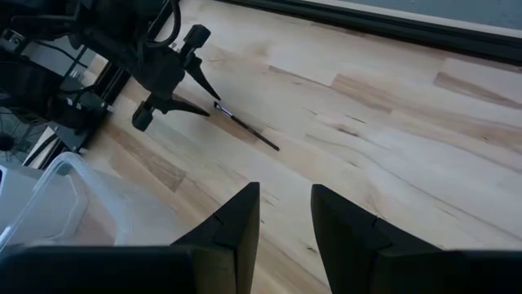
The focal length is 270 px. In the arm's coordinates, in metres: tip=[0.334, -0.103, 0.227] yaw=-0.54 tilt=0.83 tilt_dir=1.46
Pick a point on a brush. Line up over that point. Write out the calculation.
Brush: pixel (245, 126)
Going straight down, the gripper lands at: (354, 232)
Error right in the picture ≈ -0.146 m
Error up in the picture ≈ 0.164 m
Picture right, in the arm's axes = (cos(yaw), sin(yaw)) = (cos(-0.54), sin(-0.54)) = (0.858, -0.514)
Picture up, in the arm's axes = (-sin(yaw), cos(yaw)) = (0.514, 0.858)
Move = error right × picture right + error up × picture up = -0.146 × (0.858, -0.514) + 0.164 × (0.514, 0.858) = (-0.041, 0.216) m
Target = tip + move = (0.334, -0.103) + (-0.041, 0.216) = (0.293, 0.113) m
Distance to move = √((-0.041)² + 0.216²) = 0.220 m
Lined up before the move (within 0.02 m)? 0.220 ≥ 0.02, so no
